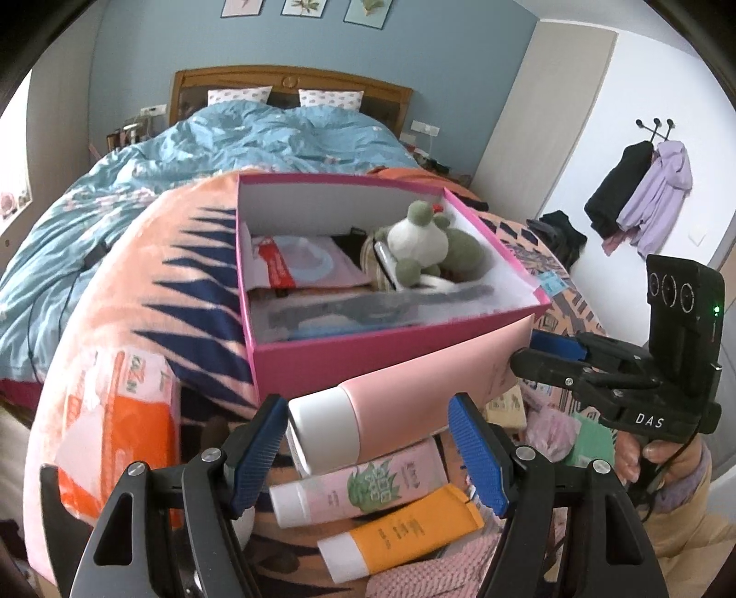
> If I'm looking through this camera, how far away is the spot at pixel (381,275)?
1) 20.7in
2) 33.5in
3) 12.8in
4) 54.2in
3
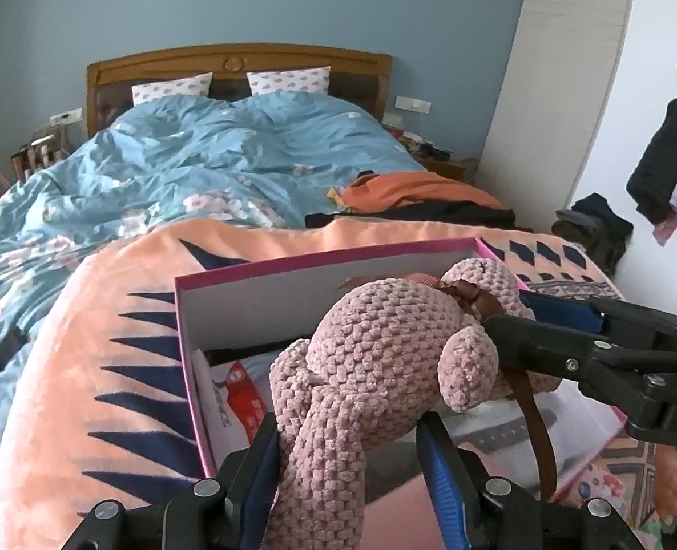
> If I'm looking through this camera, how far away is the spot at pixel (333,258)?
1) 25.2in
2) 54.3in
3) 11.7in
3
